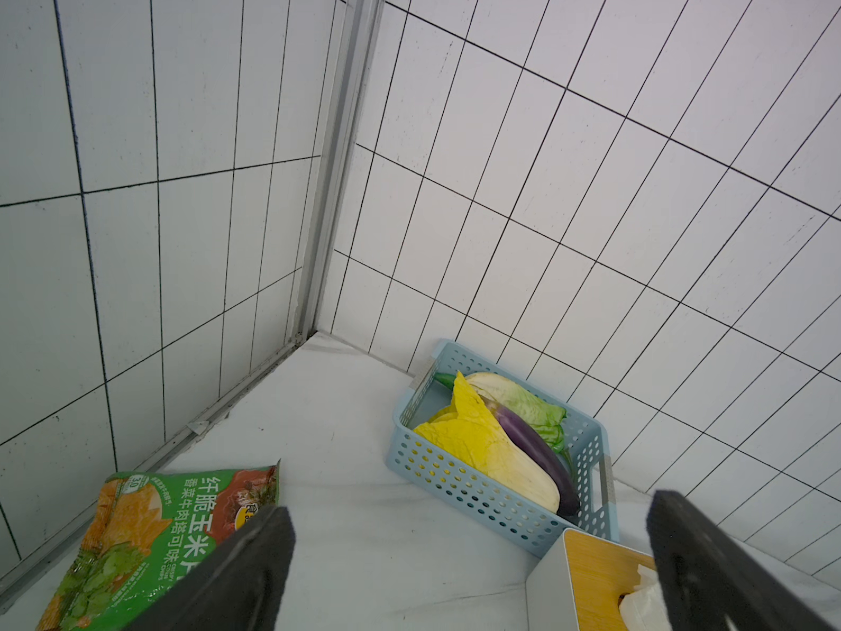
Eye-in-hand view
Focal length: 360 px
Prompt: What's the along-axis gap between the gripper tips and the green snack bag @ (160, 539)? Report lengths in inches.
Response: About 4.8 inches.

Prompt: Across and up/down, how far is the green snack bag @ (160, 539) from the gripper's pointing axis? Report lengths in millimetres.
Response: The gripper should go 238 millimetres to the left and 198 millimetres down.

